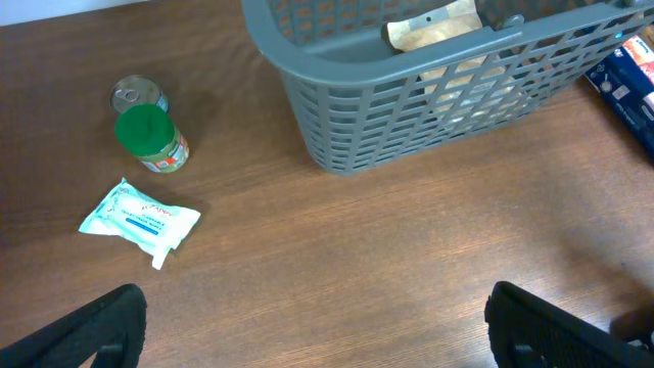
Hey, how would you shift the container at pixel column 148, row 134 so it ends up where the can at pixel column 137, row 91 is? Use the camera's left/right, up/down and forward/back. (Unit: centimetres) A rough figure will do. left: 6 cm / up: 8 cm / forward: 8 cm
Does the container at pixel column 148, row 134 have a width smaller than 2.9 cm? no
